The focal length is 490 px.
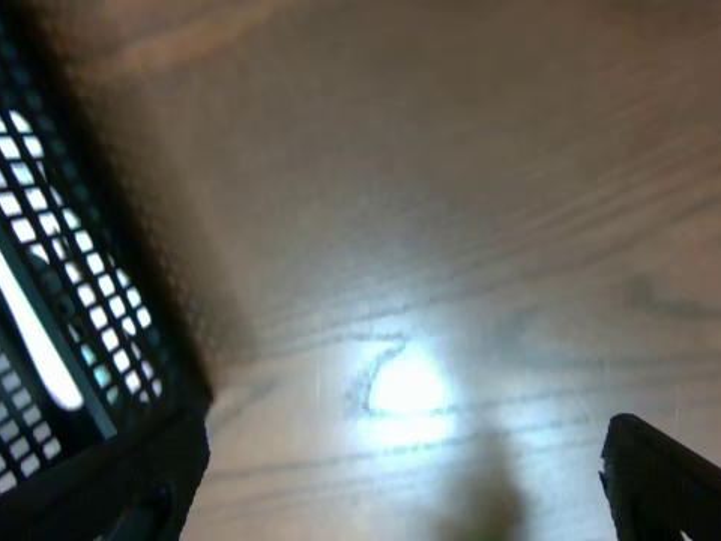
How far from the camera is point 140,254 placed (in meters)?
0.292

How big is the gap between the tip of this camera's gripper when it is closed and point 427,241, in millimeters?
174

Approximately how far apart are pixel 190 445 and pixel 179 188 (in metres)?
0.212

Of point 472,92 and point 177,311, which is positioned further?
point 177,311

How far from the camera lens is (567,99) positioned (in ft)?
0.737

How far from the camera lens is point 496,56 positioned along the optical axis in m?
0.226

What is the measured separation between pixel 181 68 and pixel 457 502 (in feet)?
0.980

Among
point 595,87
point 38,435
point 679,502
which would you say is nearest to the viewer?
point 679,502

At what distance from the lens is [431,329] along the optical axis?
0.274 m

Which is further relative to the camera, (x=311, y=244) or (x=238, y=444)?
(x=238, y=444)

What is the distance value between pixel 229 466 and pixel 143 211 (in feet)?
0.570

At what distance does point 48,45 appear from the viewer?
10.61 inches

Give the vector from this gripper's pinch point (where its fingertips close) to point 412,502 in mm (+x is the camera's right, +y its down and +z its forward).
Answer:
(26, 115, 217)

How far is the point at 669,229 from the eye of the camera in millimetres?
231

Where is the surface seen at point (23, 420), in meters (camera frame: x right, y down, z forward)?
(-0.202, 0.090, 0.309)

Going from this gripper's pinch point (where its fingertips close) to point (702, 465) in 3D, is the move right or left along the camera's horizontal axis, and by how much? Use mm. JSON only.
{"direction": "right", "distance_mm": 43}

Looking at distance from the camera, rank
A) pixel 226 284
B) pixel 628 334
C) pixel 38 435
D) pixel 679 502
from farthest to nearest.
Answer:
1. pixel 38 435
2. pixel 226 284
3. pixel 628 334
4. pixel 679 502

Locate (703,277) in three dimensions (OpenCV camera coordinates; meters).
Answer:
(0.176, 0.003, 0.235)

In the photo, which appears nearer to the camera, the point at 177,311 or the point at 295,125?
the point at 295,125

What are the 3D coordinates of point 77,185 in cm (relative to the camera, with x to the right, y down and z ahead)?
(-14.4, -4.4, 26.1)

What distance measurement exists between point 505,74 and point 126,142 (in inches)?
8.05

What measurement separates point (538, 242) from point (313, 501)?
0.731ft

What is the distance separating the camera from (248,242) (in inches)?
11.04

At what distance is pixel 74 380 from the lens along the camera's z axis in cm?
22.0

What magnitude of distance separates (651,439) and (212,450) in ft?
1.003

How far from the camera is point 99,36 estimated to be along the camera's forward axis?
26.3 centimetres

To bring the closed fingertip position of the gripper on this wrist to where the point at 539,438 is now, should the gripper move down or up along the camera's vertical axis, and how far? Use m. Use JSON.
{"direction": "down", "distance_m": 0.065}
